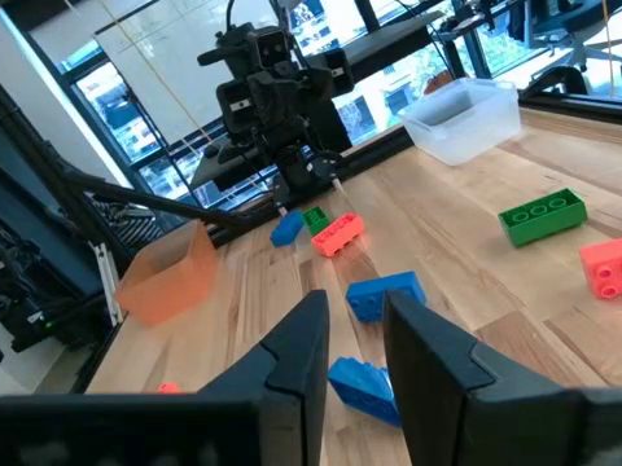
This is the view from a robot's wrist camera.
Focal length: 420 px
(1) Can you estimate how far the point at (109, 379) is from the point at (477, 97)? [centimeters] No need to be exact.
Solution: 68 cm
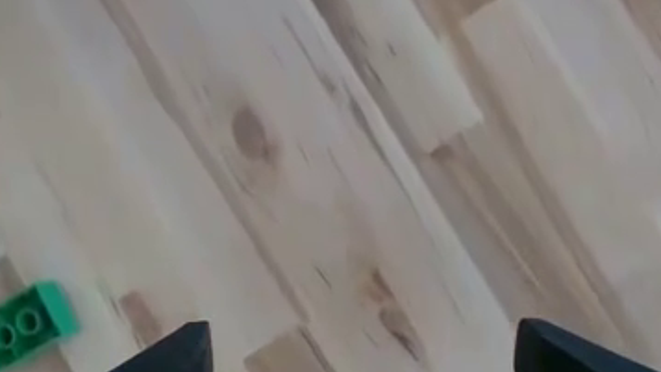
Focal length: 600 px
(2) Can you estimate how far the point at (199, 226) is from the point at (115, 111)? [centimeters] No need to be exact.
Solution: 8 cm
